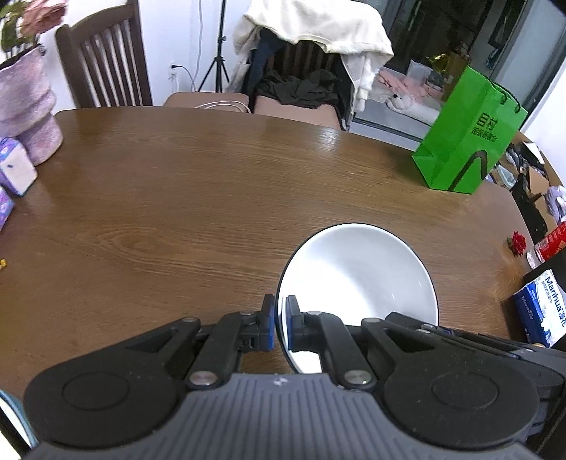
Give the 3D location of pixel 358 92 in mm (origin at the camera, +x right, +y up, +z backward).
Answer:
(368, 693, -1100)

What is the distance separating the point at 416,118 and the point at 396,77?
863 mm

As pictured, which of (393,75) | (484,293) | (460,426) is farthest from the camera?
(393,75)

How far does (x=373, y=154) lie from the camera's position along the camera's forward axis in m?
0.53

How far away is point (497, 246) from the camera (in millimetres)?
470

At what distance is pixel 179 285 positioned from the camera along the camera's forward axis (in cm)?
31.5

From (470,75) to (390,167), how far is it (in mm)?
275

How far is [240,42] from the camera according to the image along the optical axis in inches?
36.38

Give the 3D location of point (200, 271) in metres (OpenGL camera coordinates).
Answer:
(-0.105, -0.045, -0.330)

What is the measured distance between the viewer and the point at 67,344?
0.772ft

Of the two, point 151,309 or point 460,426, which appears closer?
point 460,426

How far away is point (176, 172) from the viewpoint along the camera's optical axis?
0.41 meters

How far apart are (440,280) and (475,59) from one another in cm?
380.4

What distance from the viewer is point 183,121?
0.49 m

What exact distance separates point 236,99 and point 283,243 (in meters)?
0.93

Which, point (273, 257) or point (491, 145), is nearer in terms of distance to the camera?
point (273, 257)

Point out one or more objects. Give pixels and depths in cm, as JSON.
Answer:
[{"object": "wooden table", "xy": [212, 197], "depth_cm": 39.5}]

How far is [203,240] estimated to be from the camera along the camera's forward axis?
354 mm
